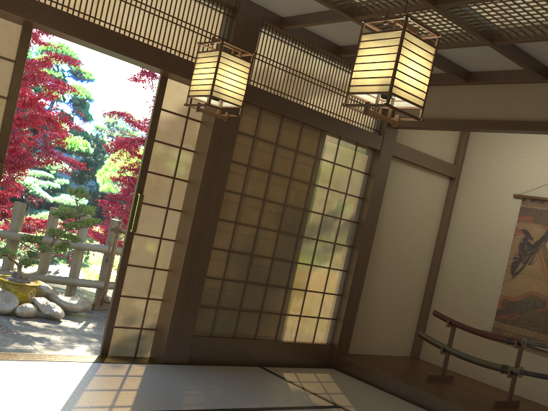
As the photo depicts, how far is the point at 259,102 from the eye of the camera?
537 cm

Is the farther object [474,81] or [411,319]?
[411,319]

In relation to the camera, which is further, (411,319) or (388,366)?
(411,319)

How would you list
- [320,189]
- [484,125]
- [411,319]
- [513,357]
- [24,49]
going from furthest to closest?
[411,319] > [513,357] > [320,189] > [484,125] > [24,49]

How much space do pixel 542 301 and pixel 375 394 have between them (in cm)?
206

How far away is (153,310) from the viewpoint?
17.0 ft

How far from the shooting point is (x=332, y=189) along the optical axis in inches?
244

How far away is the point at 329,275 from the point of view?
6.33 meters

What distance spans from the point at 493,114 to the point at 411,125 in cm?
82

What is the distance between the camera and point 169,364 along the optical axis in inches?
199

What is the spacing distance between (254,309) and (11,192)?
3.94 metres

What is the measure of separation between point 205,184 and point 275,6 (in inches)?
60.4

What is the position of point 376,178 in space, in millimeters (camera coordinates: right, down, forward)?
(1023, -268, 6465)

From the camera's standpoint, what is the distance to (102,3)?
4462 millimetres

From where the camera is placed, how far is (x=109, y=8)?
4501mm

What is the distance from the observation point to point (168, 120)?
5.05 meters

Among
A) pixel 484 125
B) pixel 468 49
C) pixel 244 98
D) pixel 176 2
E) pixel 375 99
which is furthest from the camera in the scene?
pixel 484 125

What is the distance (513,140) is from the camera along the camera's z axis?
23.0 ft

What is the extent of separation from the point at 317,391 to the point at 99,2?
11.4 ft

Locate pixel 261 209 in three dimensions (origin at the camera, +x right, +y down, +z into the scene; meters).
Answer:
(-0.11, 0.04, 5.65)

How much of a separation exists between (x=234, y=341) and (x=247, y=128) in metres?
1.85

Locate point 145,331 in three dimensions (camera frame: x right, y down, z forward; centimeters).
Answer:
(-105, 103, 514)

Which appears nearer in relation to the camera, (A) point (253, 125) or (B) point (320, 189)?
(A) point (253, 125)
